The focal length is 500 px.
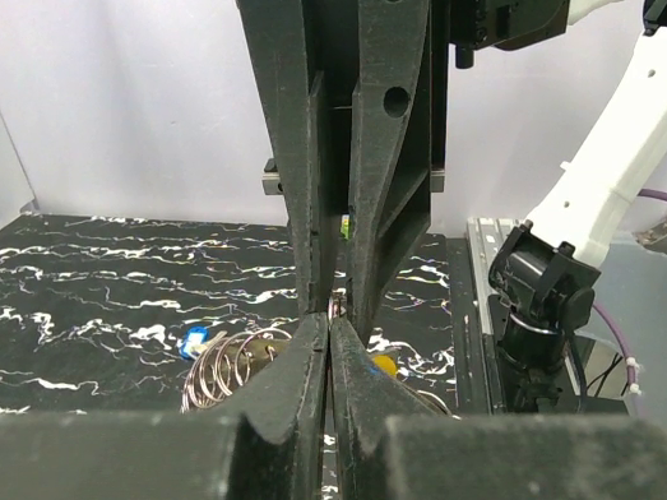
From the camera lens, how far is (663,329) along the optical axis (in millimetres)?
565

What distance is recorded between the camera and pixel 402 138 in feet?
0.524

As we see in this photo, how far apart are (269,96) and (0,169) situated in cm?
81.9

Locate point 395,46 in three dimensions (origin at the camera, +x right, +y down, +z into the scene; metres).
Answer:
(0.019, -0.061, 0.153)

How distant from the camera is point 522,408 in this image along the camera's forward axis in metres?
0.475

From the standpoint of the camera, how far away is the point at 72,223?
805 millimetres

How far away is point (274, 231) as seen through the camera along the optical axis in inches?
30.30

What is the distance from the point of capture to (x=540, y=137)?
68.7 centimetres

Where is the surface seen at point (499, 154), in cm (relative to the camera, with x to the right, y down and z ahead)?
(23.5, -13.4, 70.9)

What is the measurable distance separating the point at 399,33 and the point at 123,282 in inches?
23.87

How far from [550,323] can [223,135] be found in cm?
51.8

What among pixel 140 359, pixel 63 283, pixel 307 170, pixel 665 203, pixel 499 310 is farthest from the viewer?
pixel 665 203

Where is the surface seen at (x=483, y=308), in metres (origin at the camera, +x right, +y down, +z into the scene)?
(0.184, 0.071, 0.609)

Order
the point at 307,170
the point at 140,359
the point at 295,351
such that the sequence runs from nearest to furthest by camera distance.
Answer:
1. the point at 295,351
2. the point at 307,170
3. the point at 140,359

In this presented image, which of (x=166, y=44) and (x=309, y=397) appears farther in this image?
(x=166, y=44)

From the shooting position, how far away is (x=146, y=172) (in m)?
0.802

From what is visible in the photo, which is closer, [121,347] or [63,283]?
[121,347]

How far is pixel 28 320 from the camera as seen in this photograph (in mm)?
603

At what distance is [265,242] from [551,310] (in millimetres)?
422

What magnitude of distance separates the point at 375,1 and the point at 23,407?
1.717 ft

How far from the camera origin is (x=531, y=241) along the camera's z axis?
46.0 centimetres

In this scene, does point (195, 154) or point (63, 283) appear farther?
point (195, 154)

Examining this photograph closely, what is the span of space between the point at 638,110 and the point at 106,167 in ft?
2.417
